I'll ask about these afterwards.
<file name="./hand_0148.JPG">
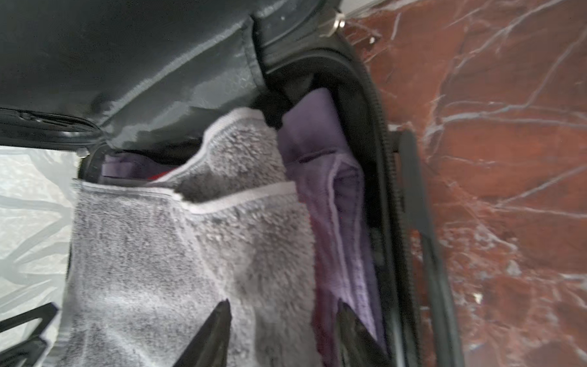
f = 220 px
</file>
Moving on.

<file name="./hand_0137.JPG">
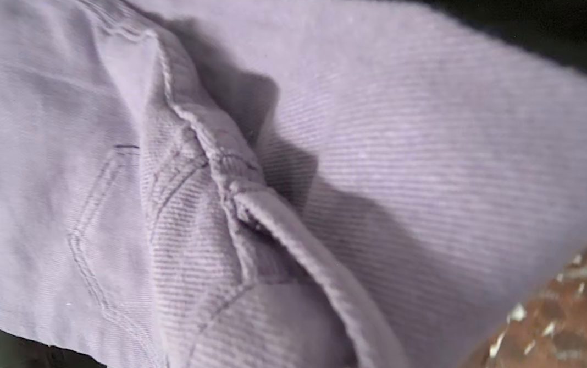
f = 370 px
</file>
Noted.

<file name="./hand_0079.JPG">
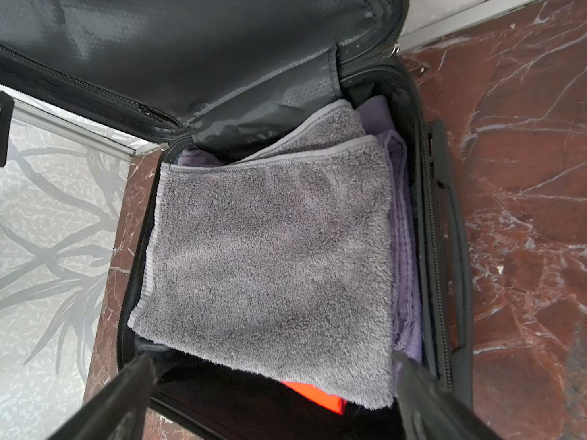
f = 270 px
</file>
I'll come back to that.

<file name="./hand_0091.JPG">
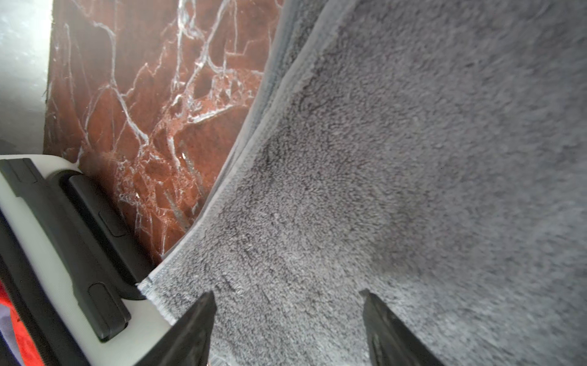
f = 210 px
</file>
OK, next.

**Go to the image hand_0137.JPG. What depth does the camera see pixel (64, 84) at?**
17.1 cm

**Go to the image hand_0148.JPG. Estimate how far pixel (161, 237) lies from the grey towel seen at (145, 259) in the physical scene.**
2.8 cm

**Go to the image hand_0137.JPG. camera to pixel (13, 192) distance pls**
17.7 cm

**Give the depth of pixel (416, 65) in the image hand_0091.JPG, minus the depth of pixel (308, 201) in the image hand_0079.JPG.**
-14.9 cm

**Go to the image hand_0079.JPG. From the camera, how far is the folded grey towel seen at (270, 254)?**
25.7 cm

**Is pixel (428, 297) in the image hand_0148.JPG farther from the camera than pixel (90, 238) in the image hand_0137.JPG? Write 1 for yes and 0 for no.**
0

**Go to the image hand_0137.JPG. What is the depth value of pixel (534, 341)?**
22.9 cm

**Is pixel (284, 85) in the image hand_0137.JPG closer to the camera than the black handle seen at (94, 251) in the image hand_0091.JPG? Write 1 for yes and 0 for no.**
1

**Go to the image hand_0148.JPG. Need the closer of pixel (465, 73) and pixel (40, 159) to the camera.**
pixel (465, 73)

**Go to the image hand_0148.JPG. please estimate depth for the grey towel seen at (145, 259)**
17.0 cm

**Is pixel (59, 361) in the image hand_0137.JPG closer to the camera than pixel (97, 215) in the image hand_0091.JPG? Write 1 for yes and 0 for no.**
0

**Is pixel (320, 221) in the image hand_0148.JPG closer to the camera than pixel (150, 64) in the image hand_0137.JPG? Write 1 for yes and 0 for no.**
1

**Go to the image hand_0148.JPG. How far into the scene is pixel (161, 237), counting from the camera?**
16.3 cm

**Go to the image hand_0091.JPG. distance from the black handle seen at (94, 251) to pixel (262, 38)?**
25.3 cm

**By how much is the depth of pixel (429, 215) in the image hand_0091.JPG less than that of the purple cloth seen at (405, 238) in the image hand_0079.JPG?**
12.3 cm

